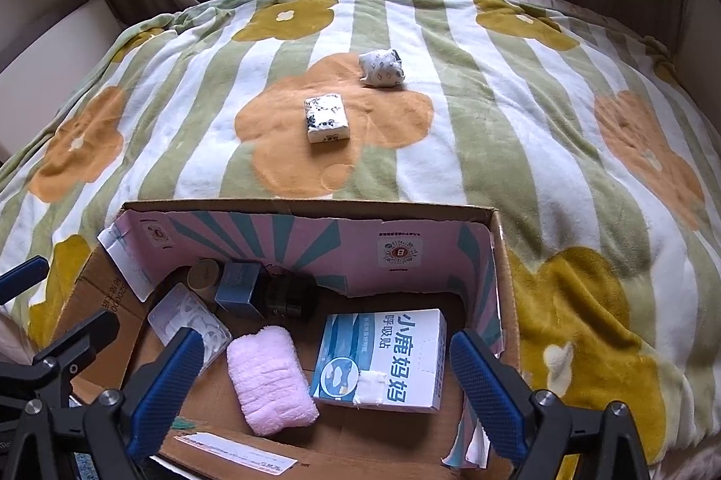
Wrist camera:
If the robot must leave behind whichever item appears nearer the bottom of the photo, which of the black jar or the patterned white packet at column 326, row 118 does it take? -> the patterned white packet
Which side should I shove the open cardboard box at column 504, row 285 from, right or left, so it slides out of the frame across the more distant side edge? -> right
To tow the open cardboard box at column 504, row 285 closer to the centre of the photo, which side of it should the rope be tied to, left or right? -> left
